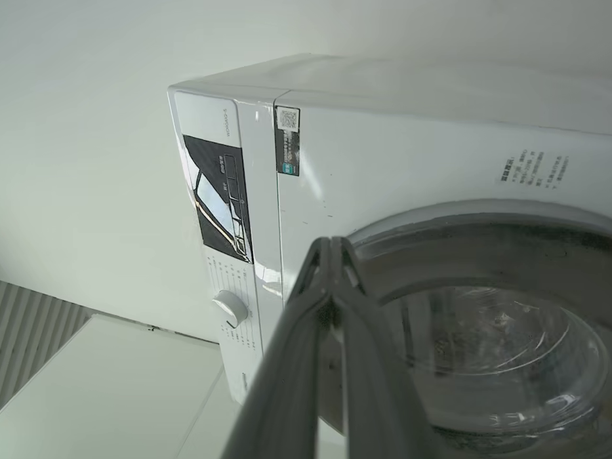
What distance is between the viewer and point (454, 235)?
0.864ft

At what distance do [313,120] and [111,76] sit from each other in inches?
40.05

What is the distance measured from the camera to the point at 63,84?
42.73 inches

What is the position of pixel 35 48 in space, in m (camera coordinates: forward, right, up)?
(1.044, -0.872, 0.582)

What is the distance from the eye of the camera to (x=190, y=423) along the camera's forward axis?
1.272m

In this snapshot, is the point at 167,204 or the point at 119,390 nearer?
the point at 167,204

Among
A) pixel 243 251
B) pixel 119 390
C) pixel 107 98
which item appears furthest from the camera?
pixel 119 390

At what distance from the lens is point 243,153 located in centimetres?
34.6

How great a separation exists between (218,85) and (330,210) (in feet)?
0.587

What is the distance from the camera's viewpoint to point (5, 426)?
1275 millimetres

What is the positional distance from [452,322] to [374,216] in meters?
0.223

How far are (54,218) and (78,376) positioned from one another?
28.03 inches

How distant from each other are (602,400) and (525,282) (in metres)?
0.243

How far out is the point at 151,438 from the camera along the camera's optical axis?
1.230 meters

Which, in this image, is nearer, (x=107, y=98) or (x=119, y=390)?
(x=107, y=98)

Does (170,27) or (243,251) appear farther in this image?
(170,27)

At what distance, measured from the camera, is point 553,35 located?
65.3cm

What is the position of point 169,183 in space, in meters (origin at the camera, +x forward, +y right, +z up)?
(1.172, -0.484, 0.162)

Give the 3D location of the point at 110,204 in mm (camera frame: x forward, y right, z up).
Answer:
(1321, -778, 101)

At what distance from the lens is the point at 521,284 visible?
283 mm

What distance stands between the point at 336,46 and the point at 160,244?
1024 millimetres

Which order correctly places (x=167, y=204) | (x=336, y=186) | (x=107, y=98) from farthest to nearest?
(x=167, y=204) > (x=107, y=98) > (x=336, y=186)

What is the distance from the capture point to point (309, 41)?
2.648 ft
